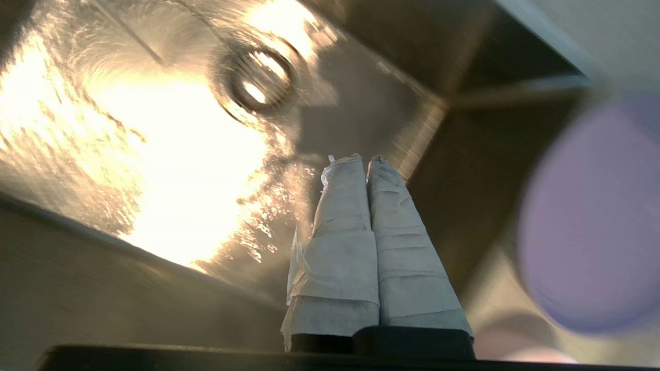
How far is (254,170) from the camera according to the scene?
44.5cm

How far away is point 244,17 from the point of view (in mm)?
408

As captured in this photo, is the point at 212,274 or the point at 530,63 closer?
the point at 530,63

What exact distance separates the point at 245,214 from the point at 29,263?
0.732ft

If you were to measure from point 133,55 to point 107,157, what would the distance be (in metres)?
0.13

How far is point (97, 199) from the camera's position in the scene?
40.5 cm

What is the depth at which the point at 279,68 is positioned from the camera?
42.9 cm

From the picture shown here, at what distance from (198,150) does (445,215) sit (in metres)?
0.31

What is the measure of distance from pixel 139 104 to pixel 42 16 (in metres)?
0.13

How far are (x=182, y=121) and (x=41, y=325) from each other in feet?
0.82

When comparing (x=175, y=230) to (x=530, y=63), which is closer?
(x=530, y=63)

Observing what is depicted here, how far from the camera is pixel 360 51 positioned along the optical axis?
0.45 metres

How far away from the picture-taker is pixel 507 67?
33.4 centimetres

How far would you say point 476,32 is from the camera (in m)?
0.32

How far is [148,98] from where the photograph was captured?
1.321 feet

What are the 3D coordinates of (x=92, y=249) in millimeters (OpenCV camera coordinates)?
(-277, 74, 384)

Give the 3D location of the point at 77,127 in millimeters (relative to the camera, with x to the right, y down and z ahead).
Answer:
(-299, -69, 390)

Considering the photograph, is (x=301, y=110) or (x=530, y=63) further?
(x=301, y=110)

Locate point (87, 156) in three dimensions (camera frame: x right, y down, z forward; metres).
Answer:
(-0.291, -0.035, 0.397)

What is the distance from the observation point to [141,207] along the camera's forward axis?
0.42 m

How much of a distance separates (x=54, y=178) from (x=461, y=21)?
0.48m
